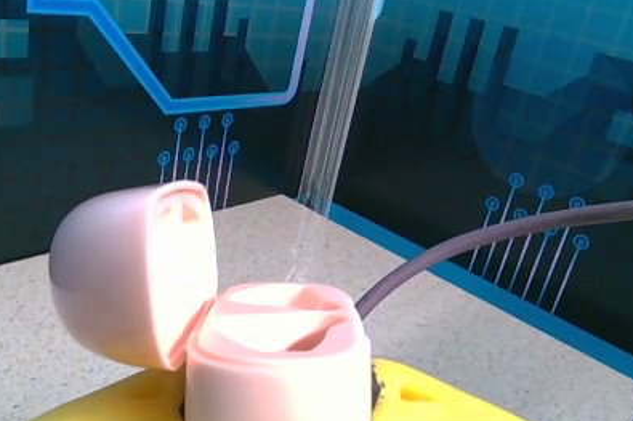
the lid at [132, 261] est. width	0.022 m.
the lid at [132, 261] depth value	0.070 m.
